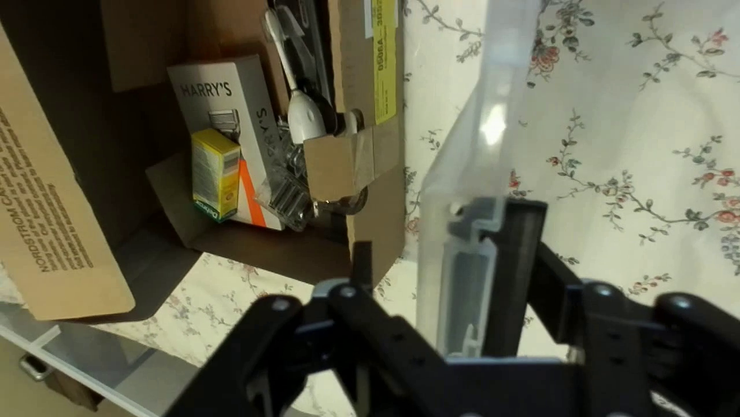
- Let's figure out how wide the small sharp-cornered yellow carton near (217,151) is. Measure in centimeters. Return JSON.
- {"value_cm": 5.2}
- How much does the small sharp-cornered yellow carton near (217,151) measure along its longest side (centimeters)? Return JSON.
- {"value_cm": 10.7}
- closer one? the yellow label near (384,74) / the white carton near (219,87)
Return JSON.
- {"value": "yellow label"}
